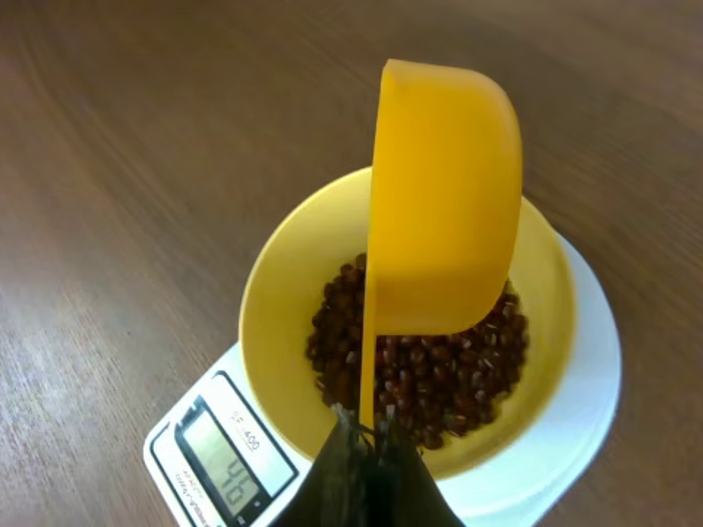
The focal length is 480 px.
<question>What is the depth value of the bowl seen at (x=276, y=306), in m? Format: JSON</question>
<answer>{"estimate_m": 0.194}</answer>
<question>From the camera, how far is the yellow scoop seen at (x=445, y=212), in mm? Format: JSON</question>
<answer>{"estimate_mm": 108}</answer>
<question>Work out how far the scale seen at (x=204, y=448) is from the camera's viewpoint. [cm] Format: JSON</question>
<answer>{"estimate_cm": 23.4}</answer>
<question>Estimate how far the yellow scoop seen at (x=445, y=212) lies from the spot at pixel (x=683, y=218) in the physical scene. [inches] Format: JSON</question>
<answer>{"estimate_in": 7.7}</answer>
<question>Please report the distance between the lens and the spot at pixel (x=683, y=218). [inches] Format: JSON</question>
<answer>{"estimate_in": 9.2}</answer>
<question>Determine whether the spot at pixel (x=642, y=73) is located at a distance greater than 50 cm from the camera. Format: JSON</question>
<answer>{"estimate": false}</answer>
